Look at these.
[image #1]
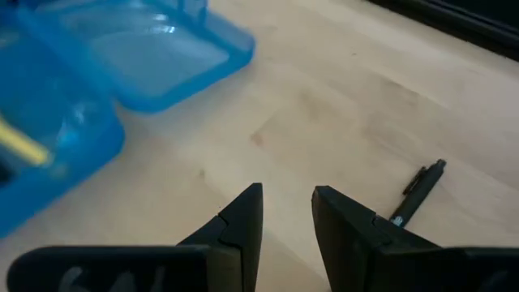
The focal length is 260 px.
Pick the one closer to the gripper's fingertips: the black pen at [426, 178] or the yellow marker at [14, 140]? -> black pen
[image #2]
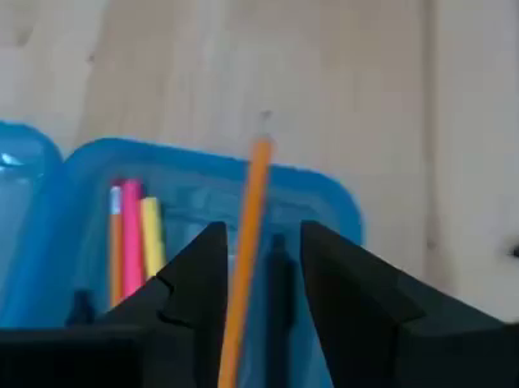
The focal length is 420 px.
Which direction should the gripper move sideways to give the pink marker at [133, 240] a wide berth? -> right
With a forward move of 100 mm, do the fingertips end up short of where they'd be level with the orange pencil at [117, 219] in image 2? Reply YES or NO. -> NO.
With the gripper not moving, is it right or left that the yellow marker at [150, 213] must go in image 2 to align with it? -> right
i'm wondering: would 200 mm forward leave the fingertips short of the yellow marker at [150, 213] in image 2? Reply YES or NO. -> NO.
